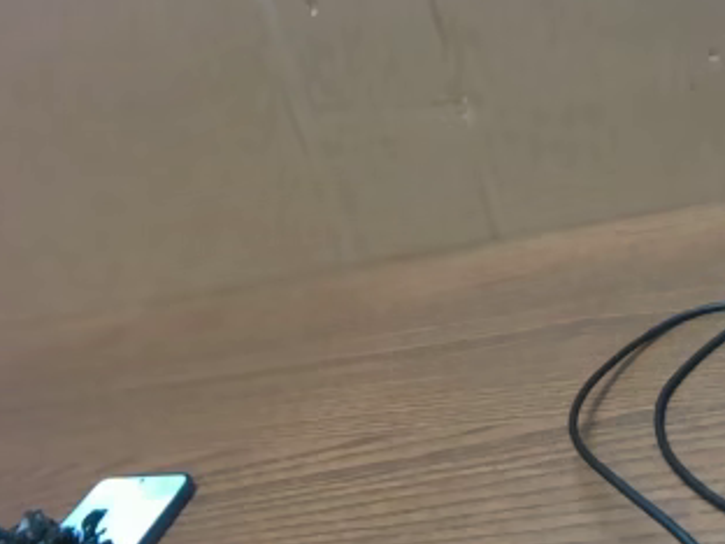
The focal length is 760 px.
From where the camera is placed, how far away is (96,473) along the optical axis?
529mm

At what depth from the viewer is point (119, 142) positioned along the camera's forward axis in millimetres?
736

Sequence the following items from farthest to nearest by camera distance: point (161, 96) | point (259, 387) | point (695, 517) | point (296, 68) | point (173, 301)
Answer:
point (173, 301) > point (161, 96) > point (296, 68) > point (259, 387) > point (695, 517)

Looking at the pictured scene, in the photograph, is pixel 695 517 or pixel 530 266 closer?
pixel 695 517

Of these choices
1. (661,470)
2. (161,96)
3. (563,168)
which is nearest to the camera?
(661,470)

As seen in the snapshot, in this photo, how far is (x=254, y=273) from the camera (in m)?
0.751

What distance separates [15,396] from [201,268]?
0.645 ft

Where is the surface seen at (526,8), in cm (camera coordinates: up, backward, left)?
(19.9, -55.9, -12.4)

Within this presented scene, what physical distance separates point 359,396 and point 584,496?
0.617 feet

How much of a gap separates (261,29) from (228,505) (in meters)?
0.387

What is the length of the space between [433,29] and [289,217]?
22.1 centimetres

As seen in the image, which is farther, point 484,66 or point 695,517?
point 484,66

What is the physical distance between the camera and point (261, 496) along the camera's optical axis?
439 millimetres

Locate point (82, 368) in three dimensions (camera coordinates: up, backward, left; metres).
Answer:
(-0.086, -0.708, 0.247)

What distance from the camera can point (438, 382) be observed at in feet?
1.573

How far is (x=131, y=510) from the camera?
0.460 metres

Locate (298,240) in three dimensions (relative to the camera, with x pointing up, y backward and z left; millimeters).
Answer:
(29, -718, 57)

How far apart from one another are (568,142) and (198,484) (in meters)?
0.372

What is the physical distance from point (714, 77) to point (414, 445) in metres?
0.352

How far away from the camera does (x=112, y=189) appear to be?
0.762 metres

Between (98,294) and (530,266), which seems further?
(98,294)

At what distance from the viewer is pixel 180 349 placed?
67.1 centimetres

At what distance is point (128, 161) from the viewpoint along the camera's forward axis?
74.2 cm
